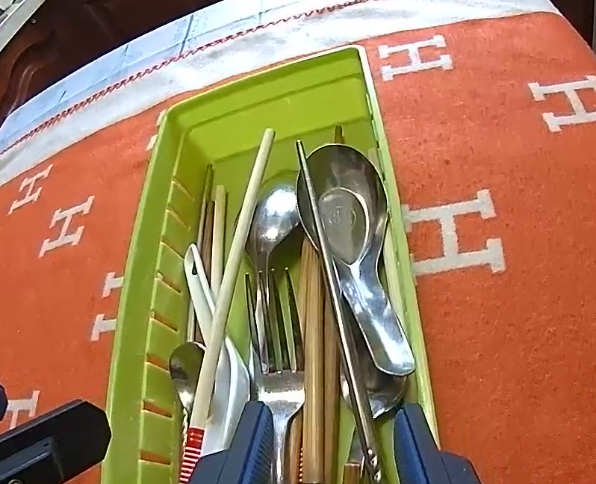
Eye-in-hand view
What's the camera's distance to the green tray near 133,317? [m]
0.182 m or so.
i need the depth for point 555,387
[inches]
5.7 in or so.
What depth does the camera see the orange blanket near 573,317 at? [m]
0.156 m from the camera.
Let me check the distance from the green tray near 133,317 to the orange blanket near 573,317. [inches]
I'd say 7.1 in.
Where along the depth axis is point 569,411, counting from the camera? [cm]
The camera is 13.7 cm from point 569,411.
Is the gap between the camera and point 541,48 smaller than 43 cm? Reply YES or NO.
YES
